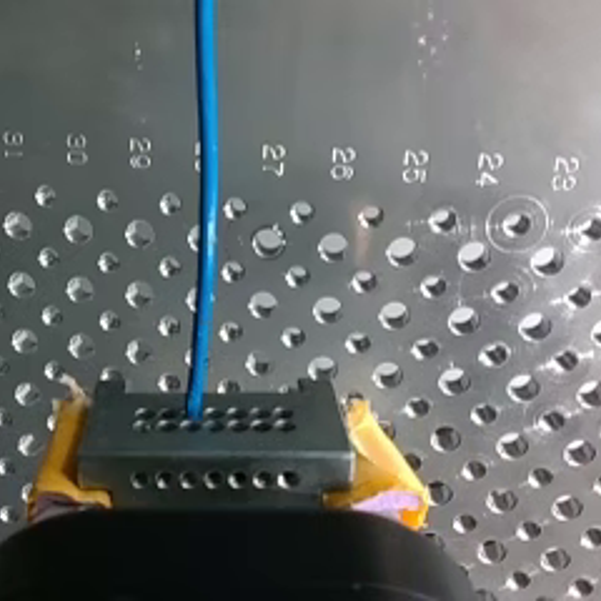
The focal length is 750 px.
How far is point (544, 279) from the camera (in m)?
0.22
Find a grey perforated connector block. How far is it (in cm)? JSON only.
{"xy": [261, 457], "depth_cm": 10.9}
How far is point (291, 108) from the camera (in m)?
0.21
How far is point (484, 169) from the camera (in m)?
0.21
